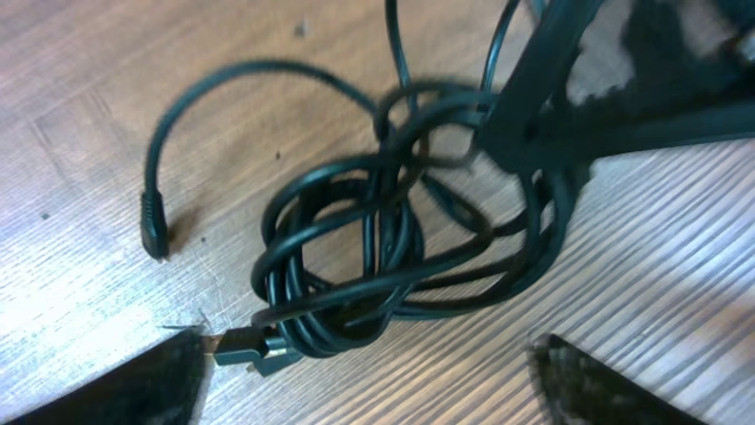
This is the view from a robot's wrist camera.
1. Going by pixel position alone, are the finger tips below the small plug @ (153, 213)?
yes
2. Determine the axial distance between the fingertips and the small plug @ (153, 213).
4.3 inches
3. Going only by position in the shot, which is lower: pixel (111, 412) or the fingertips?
pixel (111, 412)
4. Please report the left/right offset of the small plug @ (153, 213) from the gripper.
left: 4.6 inches
